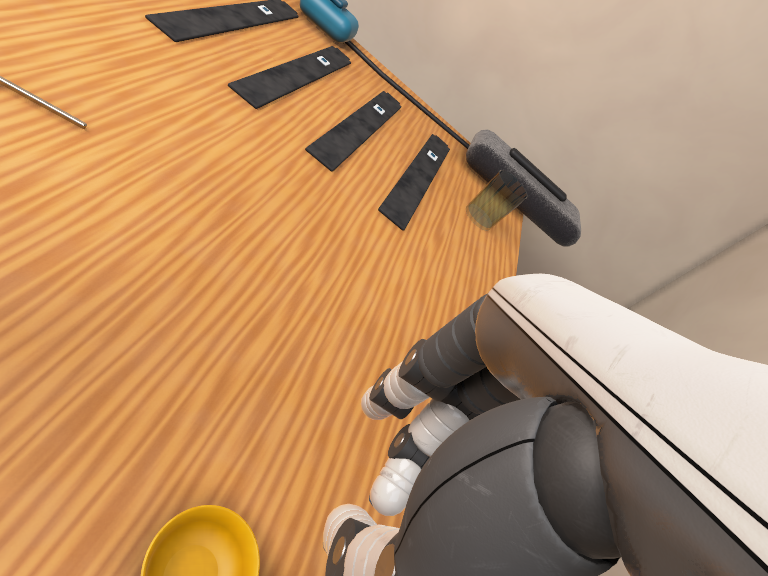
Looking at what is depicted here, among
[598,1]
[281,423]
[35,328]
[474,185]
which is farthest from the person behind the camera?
[598,1]

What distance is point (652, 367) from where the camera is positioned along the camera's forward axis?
0.294 ft

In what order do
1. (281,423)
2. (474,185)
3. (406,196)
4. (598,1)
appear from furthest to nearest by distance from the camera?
(598,1) → (474,185) → (406,196) → (281,423)

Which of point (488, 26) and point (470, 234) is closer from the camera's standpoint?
point (470, 234)

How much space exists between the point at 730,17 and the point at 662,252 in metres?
0.745

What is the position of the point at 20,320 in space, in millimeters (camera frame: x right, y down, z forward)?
(-331, 30, 415)

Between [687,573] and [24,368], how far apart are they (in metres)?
0.486

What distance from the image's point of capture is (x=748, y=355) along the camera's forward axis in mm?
1258

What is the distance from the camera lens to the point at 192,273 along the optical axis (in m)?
0.552

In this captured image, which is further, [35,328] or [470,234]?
[470,234]

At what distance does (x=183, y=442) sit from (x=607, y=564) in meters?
0.426

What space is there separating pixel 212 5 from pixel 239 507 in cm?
99.7

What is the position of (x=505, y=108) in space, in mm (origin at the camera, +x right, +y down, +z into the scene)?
(415, -613, 1555)

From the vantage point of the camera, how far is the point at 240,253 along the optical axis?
61.4 centimetres

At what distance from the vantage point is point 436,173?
1.125m

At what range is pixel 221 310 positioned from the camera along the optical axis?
21.46 inches

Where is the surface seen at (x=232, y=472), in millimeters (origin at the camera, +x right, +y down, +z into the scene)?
(-148, 181, 446)

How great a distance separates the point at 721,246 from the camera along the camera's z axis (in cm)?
159.8

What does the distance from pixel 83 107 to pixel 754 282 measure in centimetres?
174.9

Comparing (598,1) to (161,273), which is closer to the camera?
(161,273)

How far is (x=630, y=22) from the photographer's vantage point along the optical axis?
4.356 ft

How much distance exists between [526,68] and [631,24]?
11.97 inches

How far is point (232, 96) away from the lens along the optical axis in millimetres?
817
